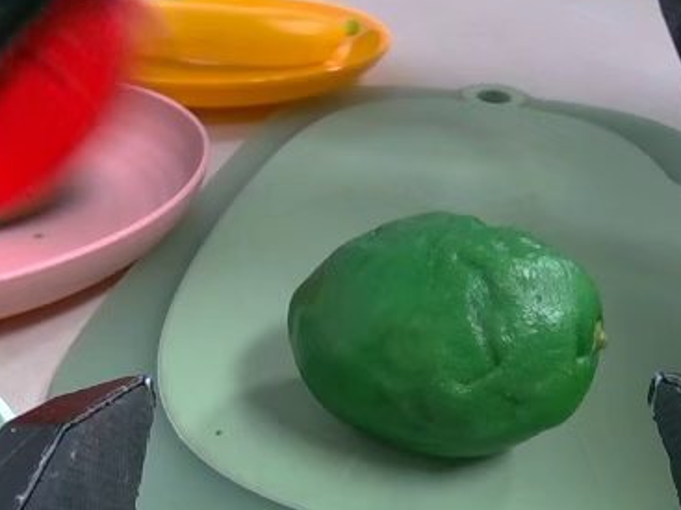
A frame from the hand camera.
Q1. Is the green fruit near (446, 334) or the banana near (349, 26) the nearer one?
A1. The green fruit.

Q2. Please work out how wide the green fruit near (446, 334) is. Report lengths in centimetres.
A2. 6.3cm.

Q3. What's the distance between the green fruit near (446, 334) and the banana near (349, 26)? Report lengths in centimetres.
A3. 34.0cm.

